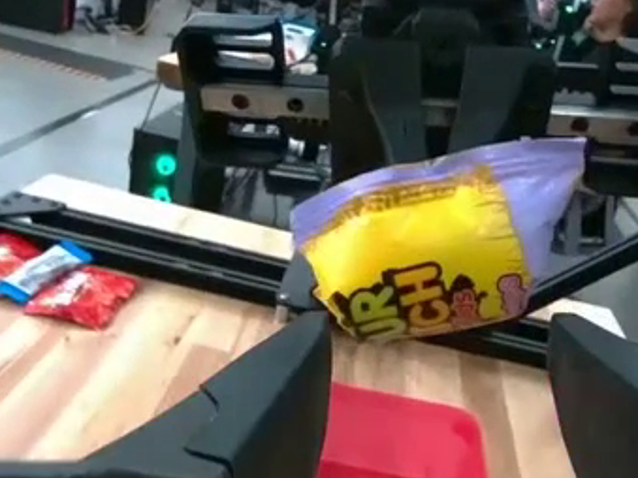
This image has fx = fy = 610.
The direction the yellow candy packet at x=422, y=236 must move sideways to be horizontally centred in the image is left.
To bring the red candy packet at x=0, y=254 to the horizontal middle of the image, push it to the right.
the yellow candy packet at x=422, y=236 is the destination; in depth from the camera, the red candy packet at x=0, y=254 goes closer
